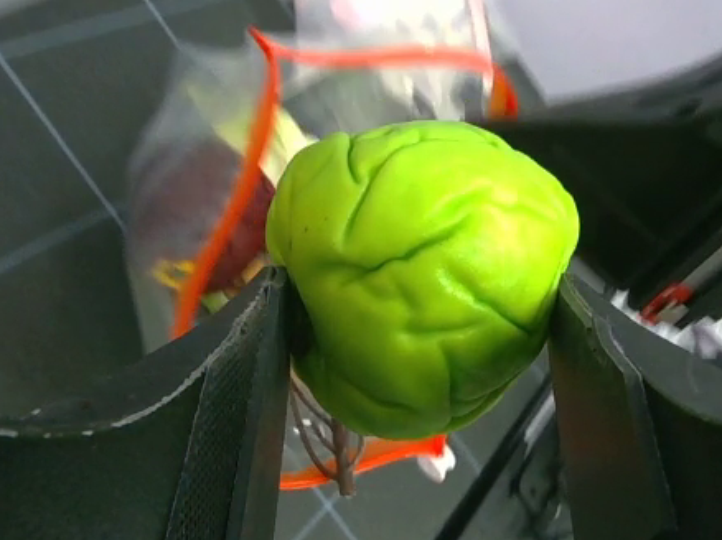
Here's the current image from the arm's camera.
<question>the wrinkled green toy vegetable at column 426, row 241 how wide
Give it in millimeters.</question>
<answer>54</answer>
